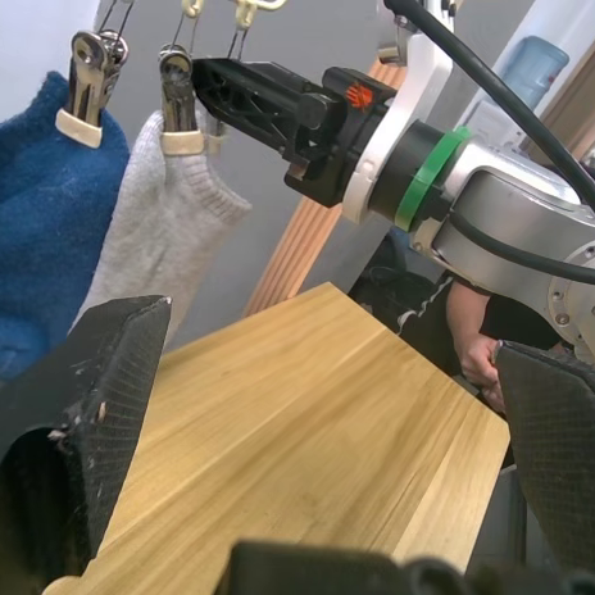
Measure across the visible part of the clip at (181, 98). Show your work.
True size ≈ 4.4 cm
Edge pixels: (181, 46), (182, 155)
Apparent size = √((182 − 181)² + (155 − 46)²) = 109 px
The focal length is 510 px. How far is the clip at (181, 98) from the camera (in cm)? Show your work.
Depth = focal length × true size / apparent size = 510 × 4.4 / 109 = 20.6 cm
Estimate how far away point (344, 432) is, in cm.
46.8
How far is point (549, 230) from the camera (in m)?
0.205
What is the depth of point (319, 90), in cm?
21.7
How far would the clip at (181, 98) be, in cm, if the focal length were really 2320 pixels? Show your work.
Depth = focal length × true size / apparent size = 2320 × 4.4 / 109 = 93.7 cm
